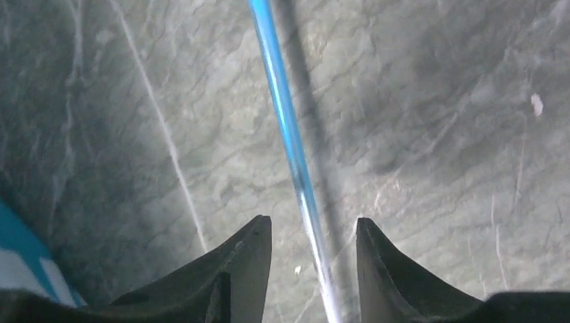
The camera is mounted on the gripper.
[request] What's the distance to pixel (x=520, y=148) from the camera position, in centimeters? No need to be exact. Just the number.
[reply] 15
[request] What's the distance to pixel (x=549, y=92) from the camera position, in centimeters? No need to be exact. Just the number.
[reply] 13
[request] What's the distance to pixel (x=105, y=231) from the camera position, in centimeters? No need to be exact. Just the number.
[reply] 23
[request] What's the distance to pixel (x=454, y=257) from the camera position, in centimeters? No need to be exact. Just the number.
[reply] 17
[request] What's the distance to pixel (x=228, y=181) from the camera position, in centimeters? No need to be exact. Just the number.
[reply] 19
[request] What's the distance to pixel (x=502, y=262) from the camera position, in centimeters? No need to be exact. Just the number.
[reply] 17
